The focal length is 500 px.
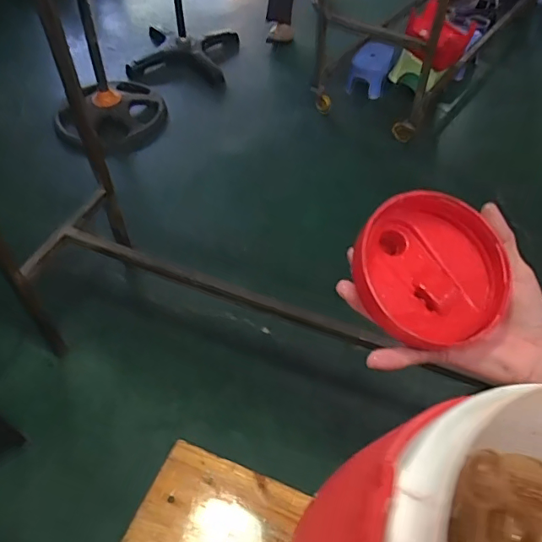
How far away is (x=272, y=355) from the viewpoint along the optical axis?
4.823 feet

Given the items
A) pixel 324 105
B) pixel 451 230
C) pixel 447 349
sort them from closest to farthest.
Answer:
pixel 447 349 → pixel 451 230 → pixel 324 105

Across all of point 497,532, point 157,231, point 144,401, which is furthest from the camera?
point 157,231

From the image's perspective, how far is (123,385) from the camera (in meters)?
1.448

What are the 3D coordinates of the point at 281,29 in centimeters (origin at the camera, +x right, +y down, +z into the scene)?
(5.6, -127.4, 265.5)

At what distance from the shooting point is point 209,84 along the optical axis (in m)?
2.447

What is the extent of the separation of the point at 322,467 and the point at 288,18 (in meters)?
2.313

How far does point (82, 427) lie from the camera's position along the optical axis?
139.3 cm

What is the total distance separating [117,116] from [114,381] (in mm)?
1202

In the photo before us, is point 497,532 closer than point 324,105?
Yes

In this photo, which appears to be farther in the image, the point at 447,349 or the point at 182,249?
the point at 182,249

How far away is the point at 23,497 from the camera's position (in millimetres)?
1235

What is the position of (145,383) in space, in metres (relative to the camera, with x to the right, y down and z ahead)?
(-0.363, 0.326, 1.454)

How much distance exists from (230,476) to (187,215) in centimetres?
127.2

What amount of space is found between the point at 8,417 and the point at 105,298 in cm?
45.8

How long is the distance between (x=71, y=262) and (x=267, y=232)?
0.679 metres

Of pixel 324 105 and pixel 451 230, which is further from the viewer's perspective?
pixel 324 105

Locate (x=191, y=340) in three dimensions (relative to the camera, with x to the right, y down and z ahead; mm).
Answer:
(-236, 206, 1485)

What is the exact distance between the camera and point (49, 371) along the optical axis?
57.25 inches

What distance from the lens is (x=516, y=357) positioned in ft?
1.124

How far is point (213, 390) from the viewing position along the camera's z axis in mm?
1452

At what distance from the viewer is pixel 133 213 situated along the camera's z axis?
1774mm

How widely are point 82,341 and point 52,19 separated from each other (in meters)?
0.854
